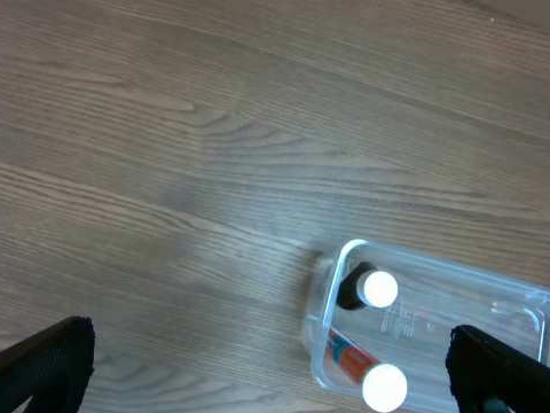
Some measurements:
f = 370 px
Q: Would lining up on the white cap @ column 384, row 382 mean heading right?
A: yes
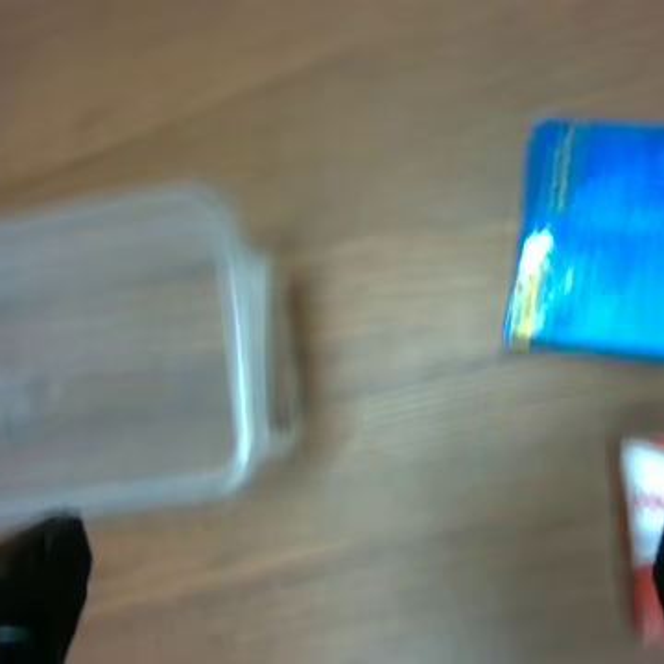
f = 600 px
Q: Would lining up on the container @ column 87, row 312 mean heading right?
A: no
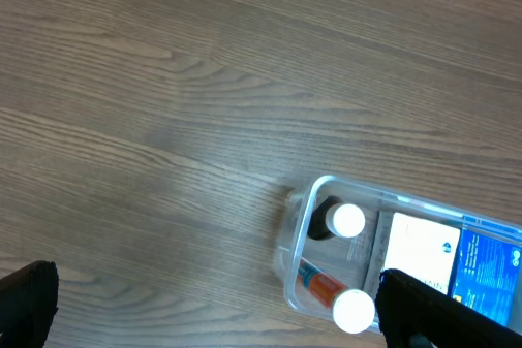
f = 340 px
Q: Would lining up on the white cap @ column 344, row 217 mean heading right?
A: yes
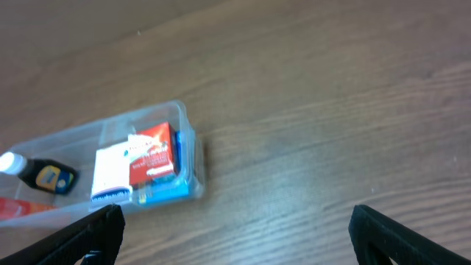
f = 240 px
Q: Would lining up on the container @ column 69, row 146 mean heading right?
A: no
